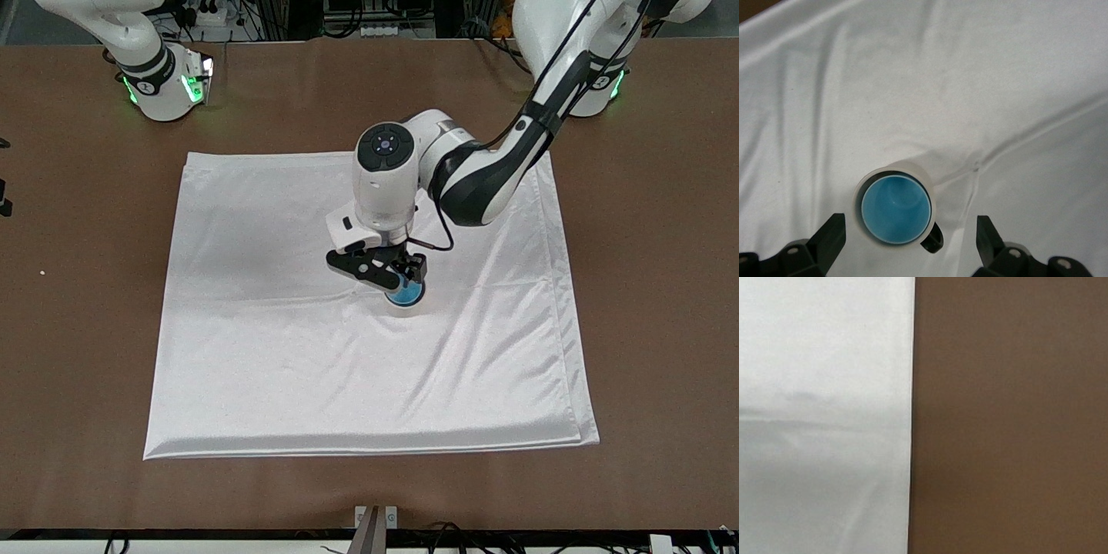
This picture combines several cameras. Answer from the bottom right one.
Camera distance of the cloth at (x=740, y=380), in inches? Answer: about 24.3 inches
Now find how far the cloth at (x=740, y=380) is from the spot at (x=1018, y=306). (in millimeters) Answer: about 380 millimeters
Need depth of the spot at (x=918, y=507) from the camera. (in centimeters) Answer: about 61.0 centimeters
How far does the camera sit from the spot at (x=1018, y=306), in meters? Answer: about 0.561 meters
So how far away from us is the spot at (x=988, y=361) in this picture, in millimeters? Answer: about 574 millimeters
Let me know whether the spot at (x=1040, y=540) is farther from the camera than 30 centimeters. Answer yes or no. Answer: yes
